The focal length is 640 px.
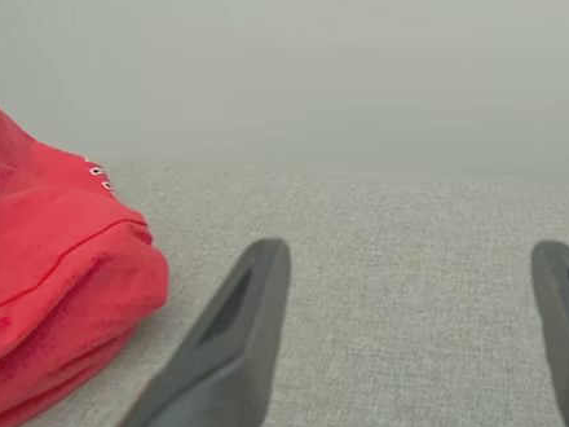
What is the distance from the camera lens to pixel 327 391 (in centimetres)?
24.2

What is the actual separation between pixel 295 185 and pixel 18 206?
159 mm

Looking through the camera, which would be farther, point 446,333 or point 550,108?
point 550,108

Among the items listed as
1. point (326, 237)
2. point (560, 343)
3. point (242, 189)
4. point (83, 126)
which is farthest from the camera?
point (83, 126)

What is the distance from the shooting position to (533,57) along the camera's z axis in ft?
2.025

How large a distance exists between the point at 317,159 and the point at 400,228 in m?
0.433

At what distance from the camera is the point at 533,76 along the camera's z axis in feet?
2.055

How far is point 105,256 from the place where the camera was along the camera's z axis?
25.8 centimetres

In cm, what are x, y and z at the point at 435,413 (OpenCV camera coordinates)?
(5.4, 7.3, 22.5)

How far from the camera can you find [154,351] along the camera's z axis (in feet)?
0.913

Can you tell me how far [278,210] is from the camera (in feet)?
1.230

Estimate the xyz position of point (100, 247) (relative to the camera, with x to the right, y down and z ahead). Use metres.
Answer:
(-0.067, 0.013, 0.260)

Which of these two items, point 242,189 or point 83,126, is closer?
point 242,189

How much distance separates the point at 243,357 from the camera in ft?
0.265

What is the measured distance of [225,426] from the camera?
0.078m

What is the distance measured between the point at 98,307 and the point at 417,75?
50.1cm

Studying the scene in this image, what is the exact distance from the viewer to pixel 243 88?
0.757 meters

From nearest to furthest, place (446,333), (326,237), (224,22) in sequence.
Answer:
(446,333) < (326,237) < (224,22)

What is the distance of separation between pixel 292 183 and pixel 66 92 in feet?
1.734

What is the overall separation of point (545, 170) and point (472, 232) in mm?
390

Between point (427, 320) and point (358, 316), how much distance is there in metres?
0.030

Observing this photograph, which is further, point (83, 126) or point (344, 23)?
point (83, 126)

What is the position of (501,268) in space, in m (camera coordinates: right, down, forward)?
(0.106, 0.027, 0.299)
